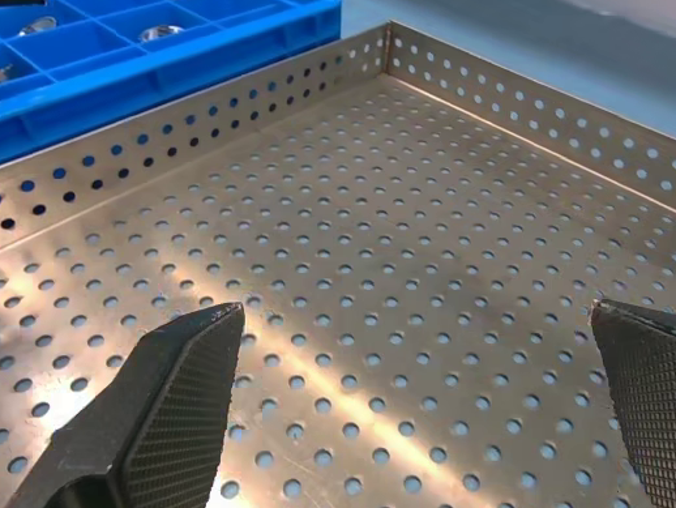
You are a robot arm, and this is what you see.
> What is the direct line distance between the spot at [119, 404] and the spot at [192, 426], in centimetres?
Best guess: 1.3 centimetres.
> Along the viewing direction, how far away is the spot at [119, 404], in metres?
Looks like 0.066 metres.
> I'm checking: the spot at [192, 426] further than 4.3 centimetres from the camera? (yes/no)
yes
